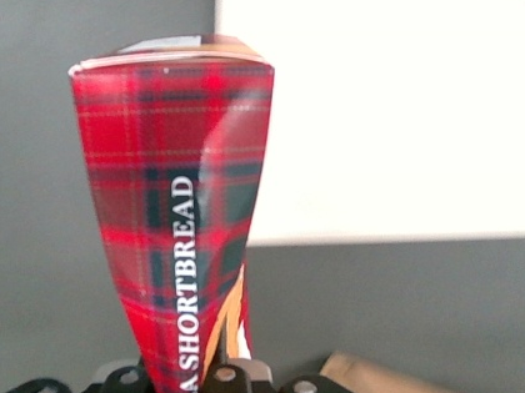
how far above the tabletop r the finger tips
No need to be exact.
The drop is 27 centimeters.

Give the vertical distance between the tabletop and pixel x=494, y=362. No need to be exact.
It's 0 centimeters up.

